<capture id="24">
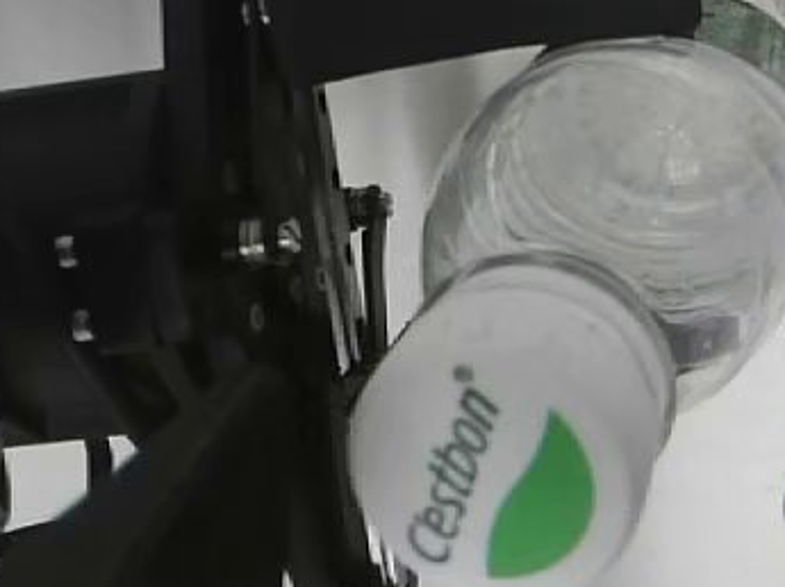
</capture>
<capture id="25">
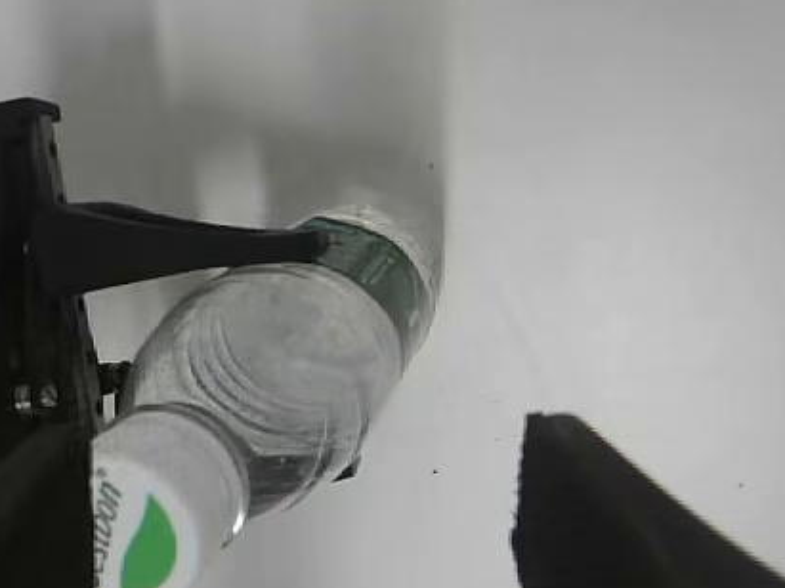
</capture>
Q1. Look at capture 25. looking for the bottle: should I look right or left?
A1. Left

